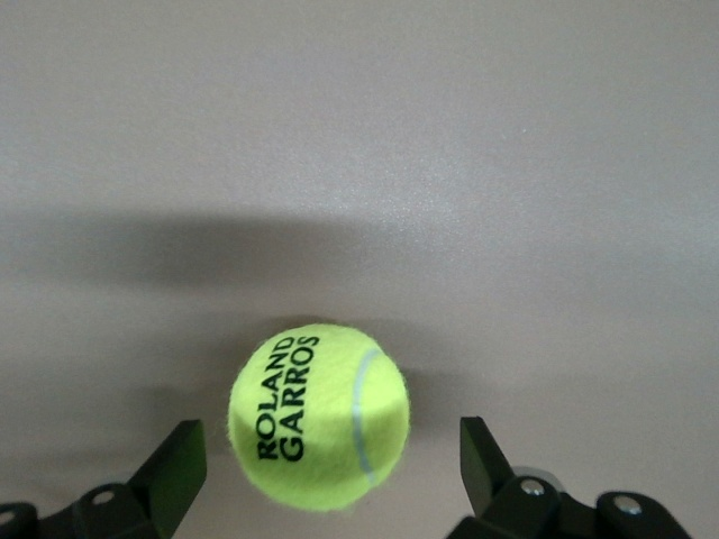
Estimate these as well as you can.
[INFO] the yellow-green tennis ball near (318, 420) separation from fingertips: 30 mm
